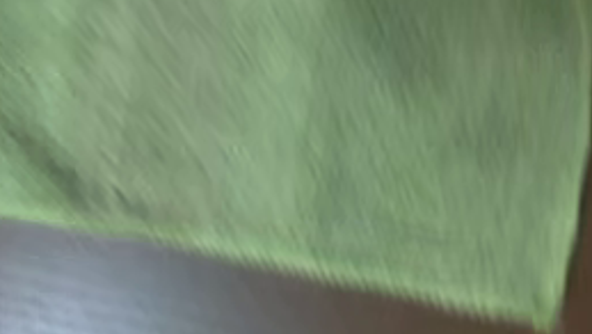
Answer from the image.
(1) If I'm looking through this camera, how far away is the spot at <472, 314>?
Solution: 21.1 centimeters
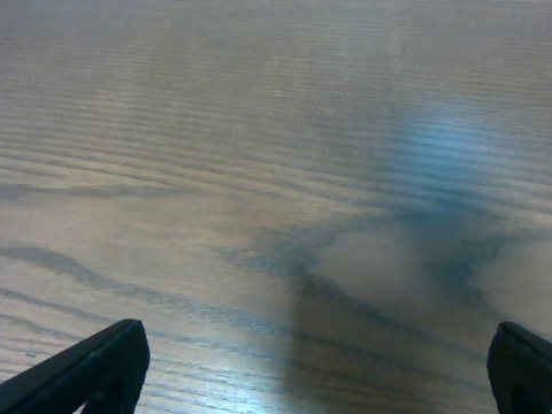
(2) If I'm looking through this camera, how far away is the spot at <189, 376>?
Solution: 19.6 centimeters
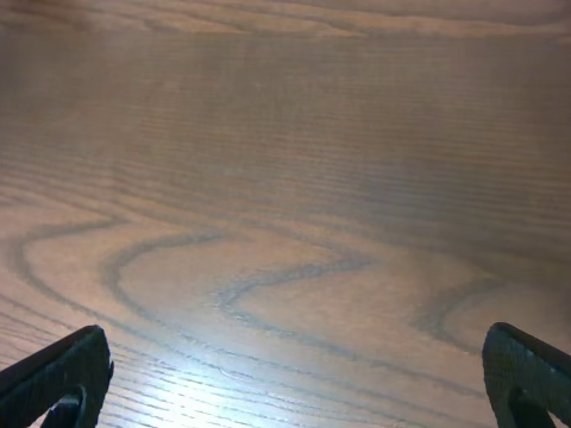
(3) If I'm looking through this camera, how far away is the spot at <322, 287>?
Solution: 26.1 centimeters
